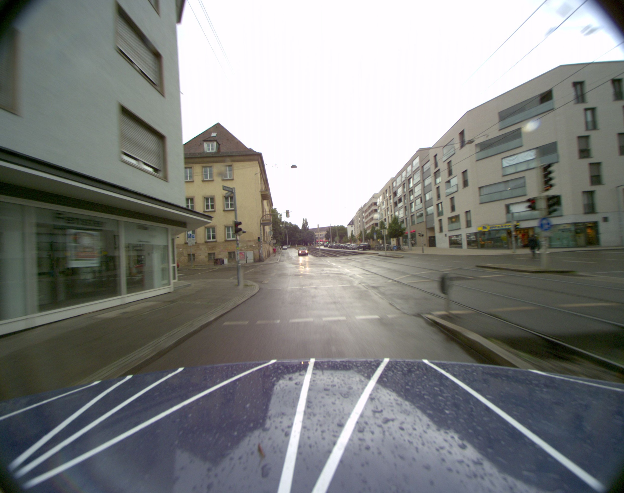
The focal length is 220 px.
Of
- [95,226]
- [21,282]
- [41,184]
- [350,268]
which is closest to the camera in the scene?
[41,184]

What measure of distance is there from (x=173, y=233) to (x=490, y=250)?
26.8 meters

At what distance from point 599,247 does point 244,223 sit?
34001 mm

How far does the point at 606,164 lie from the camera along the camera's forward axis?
2233cm

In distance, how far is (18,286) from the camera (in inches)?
161

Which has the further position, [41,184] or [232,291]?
[232,291]

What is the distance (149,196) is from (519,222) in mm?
34870

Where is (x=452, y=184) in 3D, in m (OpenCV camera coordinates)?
(21.68, -9.97, 34.02)

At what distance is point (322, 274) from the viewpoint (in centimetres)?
1174

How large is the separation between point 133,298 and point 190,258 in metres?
22.9

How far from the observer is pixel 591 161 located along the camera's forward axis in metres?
22.6

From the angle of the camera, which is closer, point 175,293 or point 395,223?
point 175,293

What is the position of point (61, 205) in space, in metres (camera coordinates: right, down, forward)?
(-5.47, -0.94, 4.76)

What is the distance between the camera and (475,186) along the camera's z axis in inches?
1149

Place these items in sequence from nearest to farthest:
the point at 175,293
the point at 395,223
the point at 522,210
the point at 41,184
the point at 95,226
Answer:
the point at 41,184 → the point at 95,226 → the point at 175,293 → the point at 522,210 → the point at 395,223

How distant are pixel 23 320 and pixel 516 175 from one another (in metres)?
38.0

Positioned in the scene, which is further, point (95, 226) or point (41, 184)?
point (95, 226)

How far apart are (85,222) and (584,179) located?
3804cm

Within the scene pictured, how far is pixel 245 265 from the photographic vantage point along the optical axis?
894 inches

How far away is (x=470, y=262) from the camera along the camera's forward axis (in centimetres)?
1276

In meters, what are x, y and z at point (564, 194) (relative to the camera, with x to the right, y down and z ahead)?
(26.30, -5.69, 22.89)

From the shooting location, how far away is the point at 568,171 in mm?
22622

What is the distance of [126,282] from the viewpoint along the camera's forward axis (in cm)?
1008
